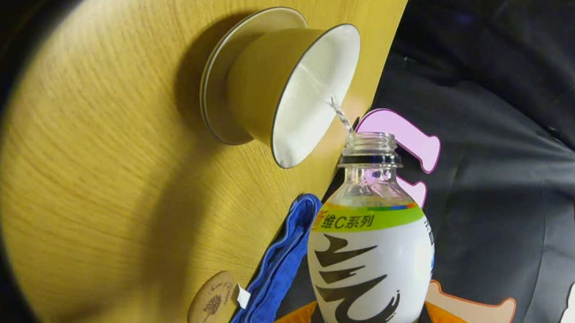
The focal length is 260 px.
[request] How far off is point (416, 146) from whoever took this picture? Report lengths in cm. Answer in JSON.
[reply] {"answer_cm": 63.6}
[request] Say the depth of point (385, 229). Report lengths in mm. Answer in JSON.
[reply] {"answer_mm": 84}
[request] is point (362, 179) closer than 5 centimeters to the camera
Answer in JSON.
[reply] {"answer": false}
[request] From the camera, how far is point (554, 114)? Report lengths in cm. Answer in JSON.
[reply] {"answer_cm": 49.8}
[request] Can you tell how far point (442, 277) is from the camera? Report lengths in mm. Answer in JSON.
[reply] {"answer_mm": 431}
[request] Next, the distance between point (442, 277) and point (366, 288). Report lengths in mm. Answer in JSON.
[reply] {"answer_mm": 535}
